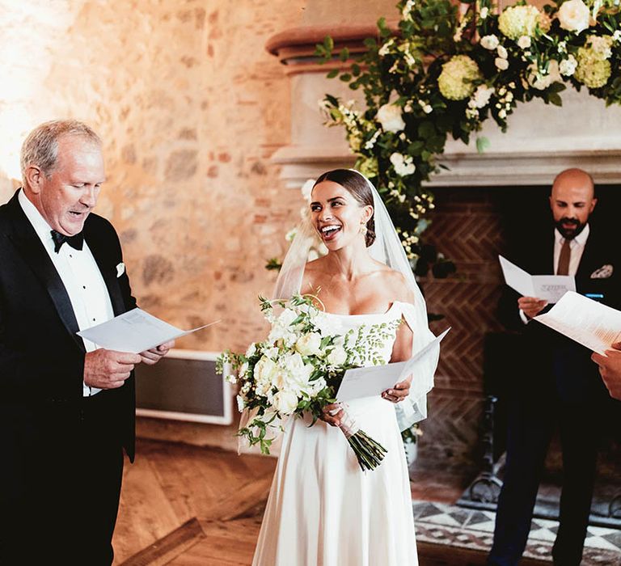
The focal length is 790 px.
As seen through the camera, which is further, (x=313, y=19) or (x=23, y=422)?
(x=313, y=19)

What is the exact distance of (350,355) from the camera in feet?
8.34

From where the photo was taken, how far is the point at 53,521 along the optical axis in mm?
2729

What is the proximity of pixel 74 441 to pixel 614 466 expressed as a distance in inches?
150

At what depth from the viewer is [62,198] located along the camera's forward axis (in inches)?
104

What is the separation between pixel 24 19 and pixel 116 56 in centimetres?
65

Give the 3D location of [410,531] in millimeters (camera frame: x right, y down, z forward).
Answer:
(350, 871, 2766)

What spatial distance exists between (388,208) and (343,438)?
157 cm

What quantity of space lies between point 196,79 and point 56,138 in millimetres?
3059

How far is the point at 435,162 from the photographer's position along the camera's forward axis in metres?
4.65

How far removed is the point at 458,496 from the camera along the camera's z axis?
473 centimetres

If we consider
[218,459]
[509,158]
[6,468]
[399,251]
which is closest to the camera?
[6,468]

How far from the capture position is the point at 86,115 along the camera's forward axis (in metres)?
5.77

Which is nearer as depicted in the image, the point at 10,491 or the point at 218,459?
the point at 10,491

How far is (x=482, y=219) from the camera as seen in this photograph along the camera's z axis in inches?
209

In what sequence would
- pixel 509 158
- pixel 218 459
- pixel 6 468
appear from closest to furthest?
pixel 6 468, pixel 509 158, pixel 218 459

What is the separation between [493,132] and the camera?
14.7 feet

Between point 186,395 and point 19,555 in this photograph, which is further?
point 186,395

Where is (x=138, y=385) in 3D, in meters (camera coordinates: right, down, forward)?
(-1.25, 0.74, 5.73)

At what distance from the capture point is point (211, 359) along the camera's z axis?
5527 mm

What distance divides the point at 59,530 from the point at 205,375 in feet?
9.19

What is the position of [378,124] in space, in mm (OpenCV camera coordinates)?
(343, -798, 3963)

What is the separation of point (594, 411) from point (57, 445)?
2.27 metres
